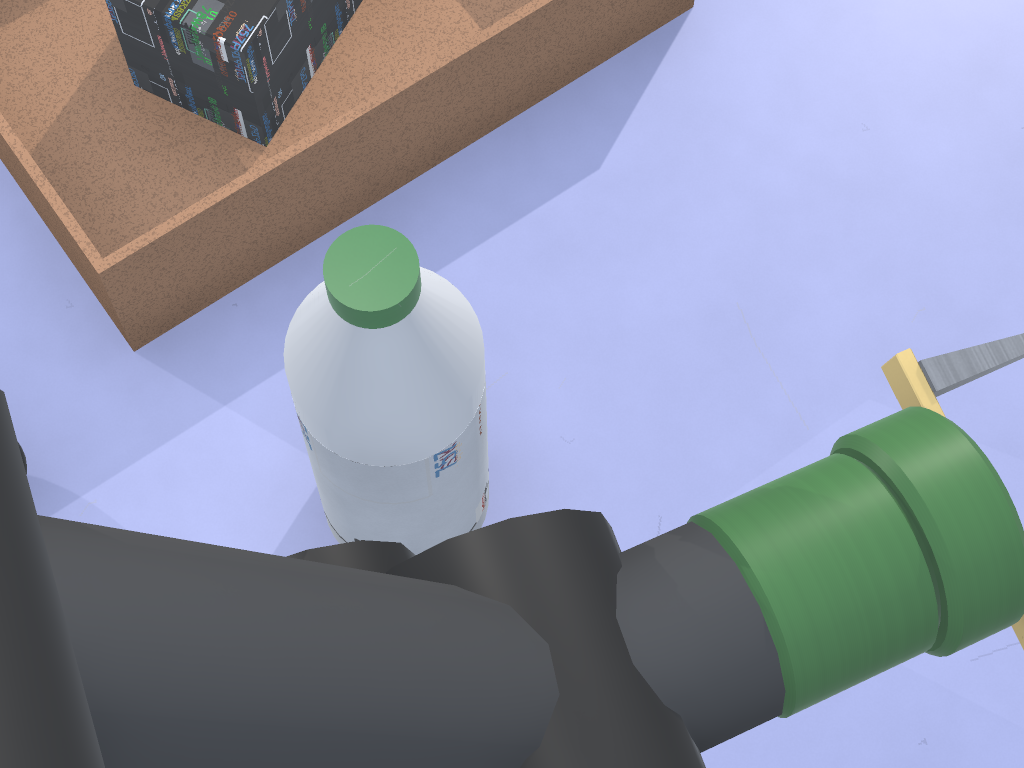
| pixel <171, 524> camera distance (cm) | 77.5 |
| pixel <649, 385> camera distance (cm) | 79.9 |
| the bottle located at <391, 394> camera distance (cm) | 61.8 |
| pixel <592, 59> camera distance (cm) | 85.2 |
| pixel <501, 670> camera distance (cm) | 52.7 |
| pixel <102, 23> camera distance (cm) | 86.6 |
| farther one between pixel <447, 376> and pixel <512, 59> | pixel <512, 59> |
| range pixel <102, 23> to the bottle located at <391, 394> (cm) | 33.4 |
